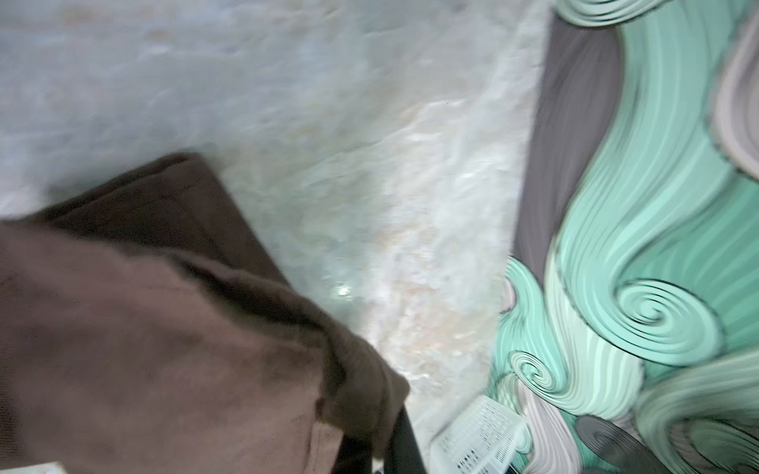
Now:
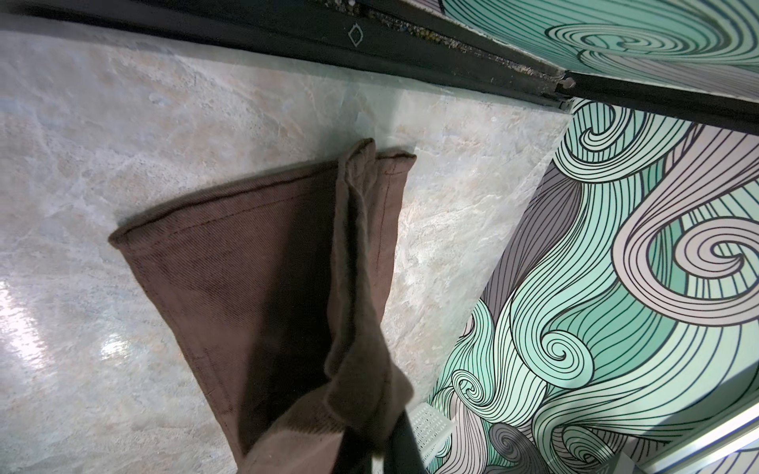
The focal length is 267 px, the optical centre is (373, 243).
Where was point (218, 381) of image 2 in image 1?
out of view
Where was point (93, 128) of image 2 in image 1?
out of view
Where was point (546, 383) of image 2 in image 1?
[641, 360]
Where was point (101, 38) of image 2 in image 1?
out of view
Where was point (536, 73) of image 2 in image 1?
out of view
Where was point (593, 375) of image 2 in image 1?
[723, 341]
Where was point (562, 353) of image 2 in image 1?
[657, 314]
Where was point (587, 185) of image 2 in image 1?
[628, 26]
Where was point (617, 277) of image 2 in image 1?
[732, 167]
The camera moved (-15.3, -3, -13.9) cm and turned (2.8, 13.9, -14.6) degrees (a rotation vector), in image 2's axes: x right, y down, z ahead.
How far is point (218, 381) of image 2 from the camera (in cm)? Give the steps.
Same point in image 1: out of view, so can't triangulate
Depth ≈ 21.6 cm
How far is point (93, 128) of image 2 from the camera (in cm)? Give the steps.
Same point in image 1: out of view, so can't triangulate
Depth ≈ 12.0 cm
